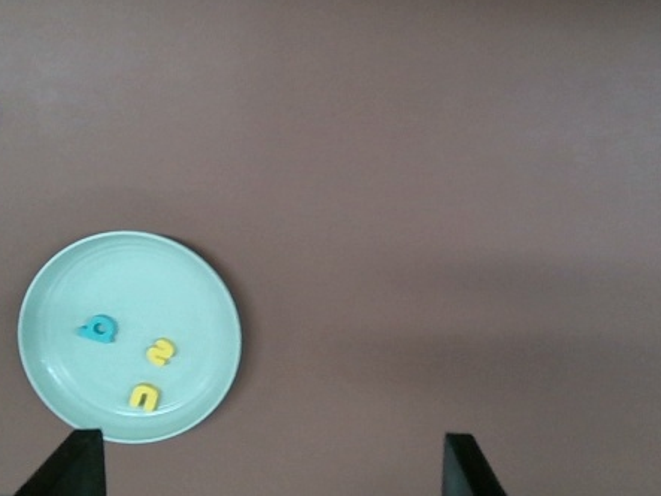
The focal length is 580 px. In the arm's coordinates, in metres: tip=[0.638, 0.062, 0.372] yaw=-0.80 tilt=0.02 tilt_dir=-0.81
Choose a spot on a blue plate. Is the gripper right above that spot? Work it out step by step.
Blue plate: at (145, 281)
Spot straight below the gripper: (293, 253)
Error right in the picture ≈ -0.137 m
Error up in the picture ≈ -0.025 m
Picture right, in the arm's axes = (cos(yaw), sin(yaw)) = (cos(-0.80), sin(-0.80)) = (0.697, -0.717)
Picture up, in the arm's axes = (-sin(yaw), cos(yaw)) = (0.717, 0.697)
Move = error right × picture right + error up × picture up = -0.137 × (0.697, -0.717) + (-0.025) × (0.717, 0.697) = (-0.113, 0.081) m
Target = tip + move = (0.638, 0.062) + (-0.113, 0.081) = (0.525, 0.143) m
Distance to move = √((-0.113)² + 0.081²) = 0.139 m
Lined up (within 0.02 m)? 0.139 ≥ 0.02, so no
